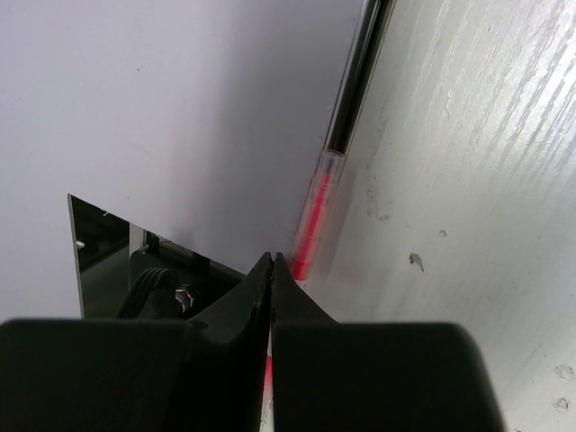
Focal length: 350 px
Estimate depth: the table at (468, 180).
=> Around 0.113 m
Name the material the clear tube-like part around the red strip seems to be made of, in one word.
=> Plastic
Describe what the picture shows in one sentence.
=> A black gripper is positioned over a slim, clear and red object with a dark shaft, which lies on a pale, scuffed surface beside a large light-grey panel.
how much further is the spot at pixel (298, 211) than the spot at pixel (518, 165) from the cam
=> Around 0.033 m
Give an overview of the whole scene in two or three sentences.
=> The view looks down past black gripper fingers at the bottom of the frame toward a pale, worn surface with scratches and small marks. A large, smooth light-grey panel fills the upper left, and a slim object with a dark shaft and a clear and red section runs along its edge. At the lower left, dark equipment and a black cable are visible beyond the panel.
Please tell me the depth of the spot at pixel (58, 34) as seen from the camera.
=> Around 0.150 m
Tell me the distance from the camera to the spot at pixel (53, 47).
=> Around 0.153 m
